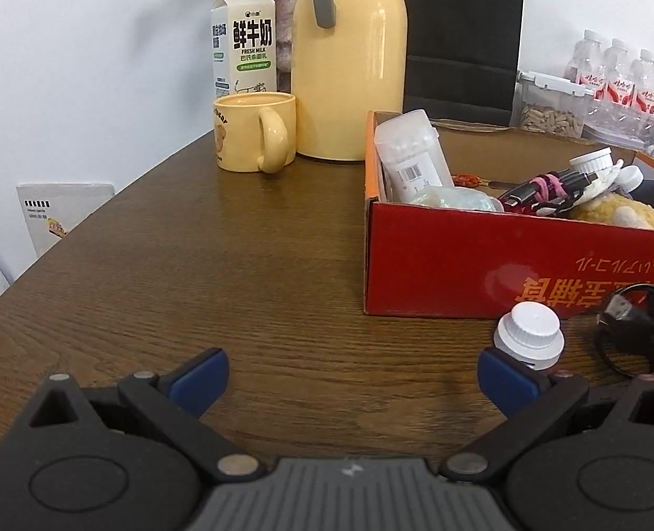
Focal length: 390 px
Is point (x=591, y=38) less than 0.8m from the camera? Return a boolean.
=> true
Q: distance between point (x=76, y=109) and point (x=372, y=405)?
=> 0.943m
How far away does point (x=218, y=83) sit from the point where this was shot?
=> 0.515m
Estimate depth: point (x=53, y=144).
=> 0.798m
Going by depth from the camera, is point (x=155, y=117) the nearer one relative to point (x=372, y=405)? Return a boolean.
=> false
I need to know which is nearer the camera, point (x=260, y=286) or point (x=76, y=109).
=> point (x=260, y=286)
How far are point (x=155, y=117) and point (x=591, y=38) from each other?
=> 0.852m
